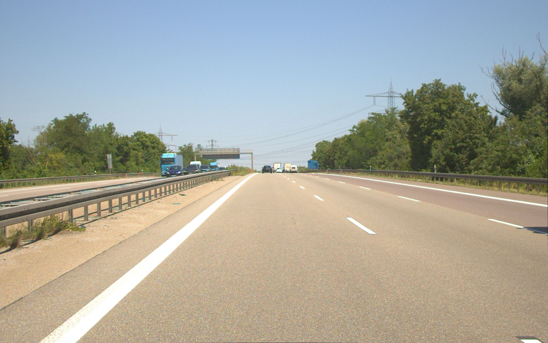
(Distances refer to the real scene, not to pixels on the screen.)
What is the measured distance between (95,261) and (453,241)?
7474mm

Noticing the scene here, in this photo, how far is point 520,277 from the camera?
515 inches

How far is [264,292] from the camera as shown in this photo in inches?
443

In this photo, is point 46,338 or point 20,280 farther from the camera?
point 20,280

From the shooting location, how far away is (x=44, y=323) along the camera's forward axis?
8.98 metres

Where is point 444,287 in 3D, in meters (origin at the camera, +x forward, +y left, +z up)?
(11.79, -2.08, -1.43)

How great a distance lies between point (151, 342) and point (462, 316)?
3233 mm

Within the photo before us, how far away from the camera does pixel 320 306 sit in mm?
10151

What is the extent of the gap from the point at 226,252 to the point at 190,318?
6.55 meters

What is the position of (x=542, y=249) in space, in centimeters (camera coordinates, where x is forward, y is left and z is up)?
(1710, -473, -142)

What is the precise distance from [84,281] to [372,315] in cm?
407

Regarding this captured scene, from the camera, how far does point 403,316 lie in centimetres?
961

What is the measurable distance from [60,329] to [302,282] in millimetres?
4134

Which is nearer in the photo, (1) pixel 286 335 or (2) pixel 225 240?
(1) pixel 286 335

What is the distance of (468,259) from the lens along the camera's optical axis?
15.3 m

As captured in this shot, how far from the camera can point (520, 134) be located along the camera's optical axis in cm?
6573

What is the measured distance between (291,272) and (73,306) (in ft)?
13.0

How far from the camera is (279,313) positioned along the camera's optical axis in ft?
32.0

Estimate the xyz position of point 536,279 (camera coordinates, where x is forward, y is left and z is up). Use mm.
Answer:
(12696, -3436, -1443)

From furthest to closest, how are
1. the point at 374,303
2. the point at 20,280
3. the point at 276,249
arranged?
1. the point at 276,249
2. the point at 20,280
3. the point at 374,303

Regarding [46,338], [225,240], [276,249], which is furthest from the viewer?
[225,240]

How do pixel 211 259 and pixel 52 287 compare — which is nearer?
pixel 52 287

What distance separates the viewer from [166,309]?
9883 millimetres
